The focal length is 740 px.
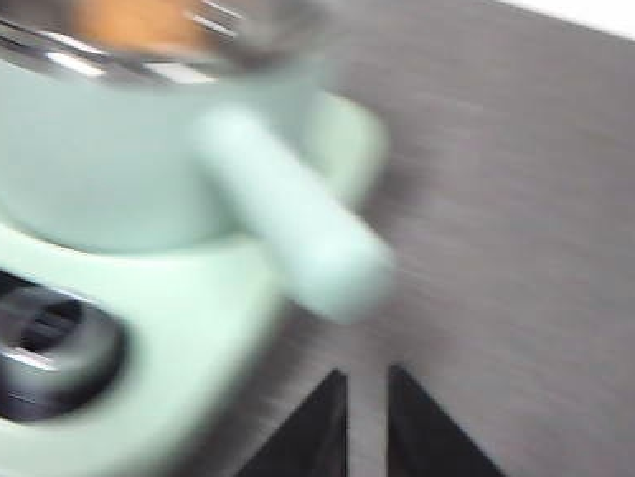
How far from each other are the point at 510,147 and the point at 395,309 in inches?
7.23

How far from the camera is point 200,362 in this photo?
26.8cm

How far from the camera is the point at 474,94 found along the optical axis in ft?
1.787

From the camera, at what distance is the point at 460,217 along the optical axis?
0.437 m

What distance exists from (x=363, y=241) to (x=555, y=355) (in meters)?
0.182

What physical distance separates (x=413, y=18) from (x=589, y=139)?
19.4cm

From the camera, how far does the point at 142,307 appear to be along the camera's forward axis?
0.284m

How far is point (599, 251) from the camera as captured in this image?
1.406 feet

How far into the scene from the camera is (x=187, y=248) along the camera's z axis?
30.7 cm

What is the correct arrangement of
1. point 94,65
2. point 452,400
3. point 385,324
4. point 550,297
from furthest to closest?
point 550,297, point 385,324, point 452,400, point 94,65

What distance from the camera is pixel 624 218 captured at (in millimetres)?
455

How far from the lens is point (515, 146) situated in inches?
19.76

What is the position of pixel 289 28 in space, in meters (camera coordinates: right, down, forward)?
(-0.010, -0.076, 0.269)

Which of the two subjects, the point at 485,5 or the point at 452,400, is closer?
the point at 452,400

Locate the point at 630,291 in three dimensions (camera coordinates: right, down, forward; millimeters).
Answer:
(174, 29, 406)

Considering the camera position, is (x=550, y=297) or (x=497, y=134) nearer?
(x=550, y=297)

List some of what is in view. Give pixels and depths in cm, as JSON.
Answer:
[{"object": "dark grey matte table", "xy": [616, 251], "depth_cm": 43.0}]

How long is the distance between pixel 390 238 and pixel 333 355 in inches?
3.61
